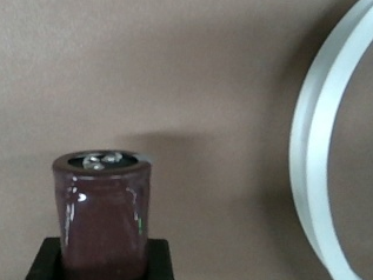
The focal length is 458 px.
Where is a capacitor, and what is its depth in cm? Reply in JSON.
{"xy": [102, 258], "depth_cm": 12.9}
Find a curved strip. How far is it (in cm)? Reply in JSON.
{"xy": [315, 174], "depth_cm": 15.6}
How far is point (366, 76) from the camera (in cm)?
17.4
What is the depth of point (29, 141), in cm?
19.1
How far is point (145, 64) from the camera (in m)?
0.18
